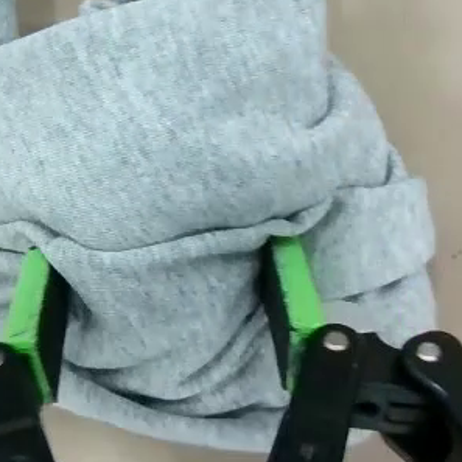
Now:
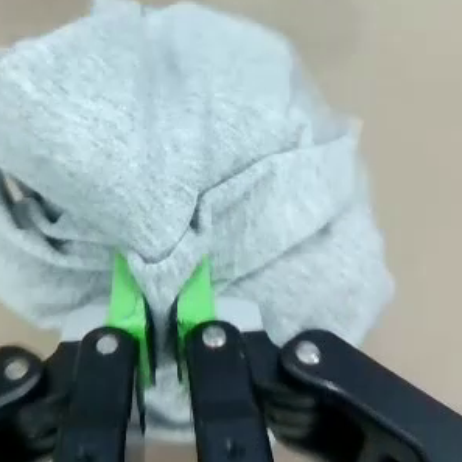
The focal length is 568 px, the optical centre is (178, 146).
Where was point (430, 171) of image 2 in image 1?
out of view
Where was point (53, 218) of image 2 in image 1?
moved
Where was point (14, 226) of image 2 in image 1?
moved
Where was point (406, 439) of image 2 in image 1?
on the gripper
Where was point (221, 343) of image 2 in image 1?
on the gripper
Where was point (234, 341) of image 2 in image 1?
on the gripper
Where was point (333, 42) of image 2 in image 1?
out of view
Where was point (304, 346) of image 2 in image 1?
on the gripper
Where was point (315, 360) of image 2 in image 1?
on the gripper
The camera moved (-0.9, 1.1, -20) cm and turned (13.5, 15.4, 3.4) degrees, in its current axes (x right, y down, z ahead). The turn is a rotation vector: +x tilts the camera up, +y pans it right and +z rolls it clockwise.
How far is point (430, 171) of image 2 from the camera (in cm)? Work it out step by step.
In image 1: out of view, so can't triangulate
Depth by eye ≈ 37.6 cm
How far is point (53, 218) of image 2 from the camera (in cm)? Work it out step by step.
In image 1: it moved, so can't triangulate
Depth by eye ≈ 13.7 cm
